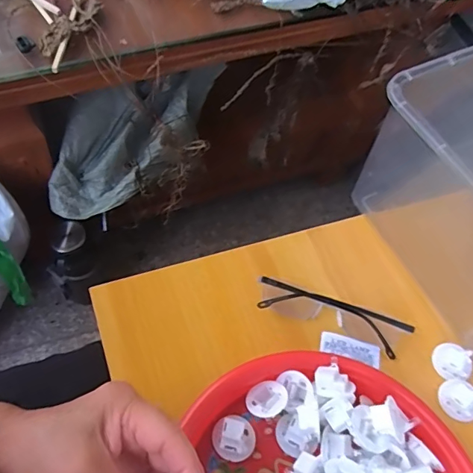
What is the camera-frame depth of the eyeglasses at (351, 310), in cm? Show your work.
Edges: (261, 276), (412, 333)
Actual span across the view ~ 14.1 cm
Apparent span = sqrt((412 - 261)**2 + (333 - 276)**2) = 161 px
Focal length ~ 450 px
Depth = focal length * actual span / apparent span = 450 * 14.1 / 161 = 39.4 cm
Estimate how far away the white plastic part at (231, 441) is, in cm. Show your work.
Edges: (233, 415), (233, 462)
Actual span across the view ~ 3.7 cm
Apparent span = 462 - 415 = 47 px
Depth = focal length * actual span / apparent span = 450 * 3.7 / 47 = 35.4 cm
